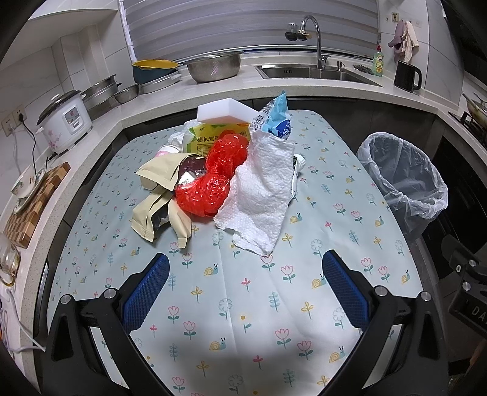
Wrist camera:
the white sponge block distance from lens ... 10.3 in.
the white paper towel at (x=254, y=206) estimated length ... 5.9 in.
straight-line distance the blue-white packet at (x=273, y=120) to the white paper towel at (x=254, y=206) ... 5.4 in.
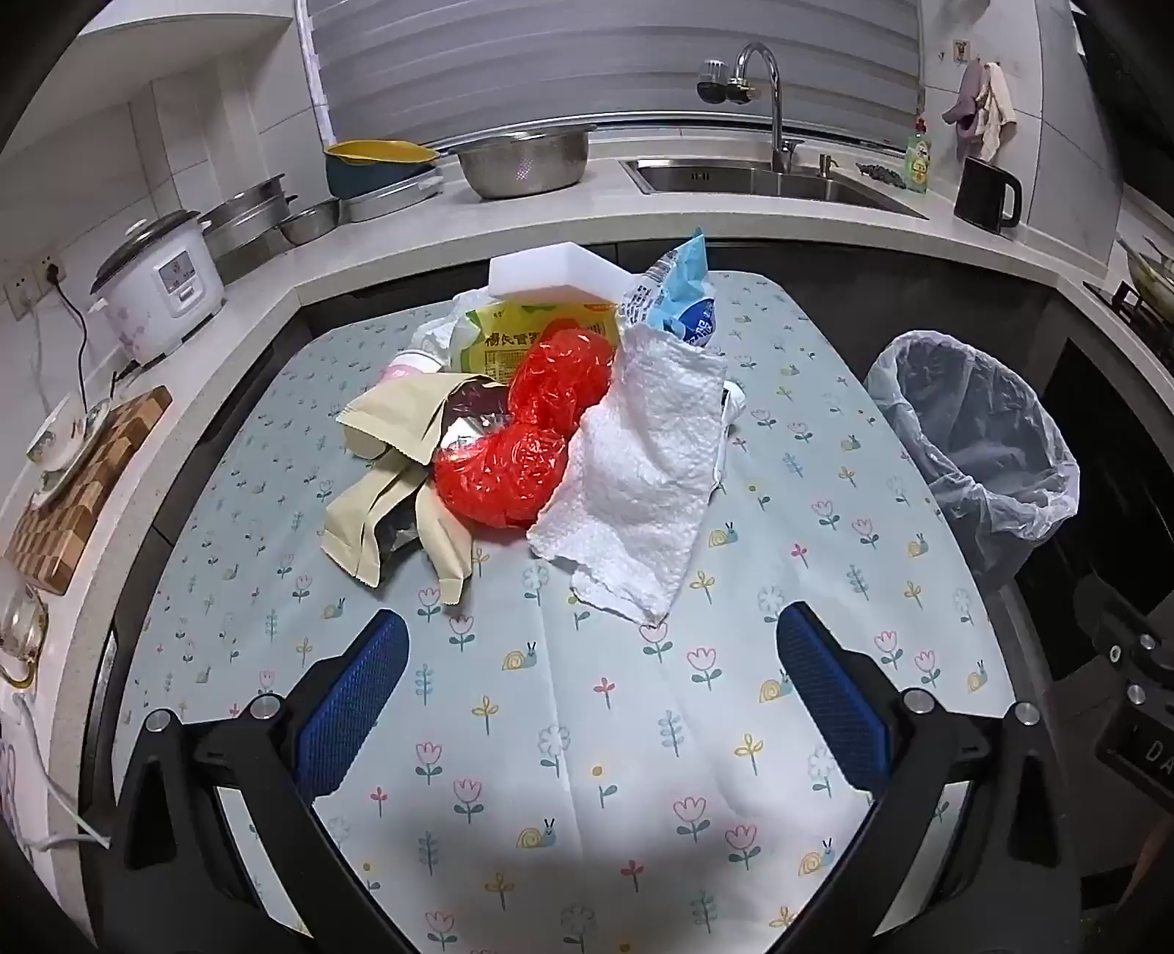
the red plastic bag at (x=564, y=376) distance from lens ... 10.3 in.
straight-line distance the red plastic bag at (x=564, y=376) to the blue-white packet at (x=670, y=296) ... 3.5 in.
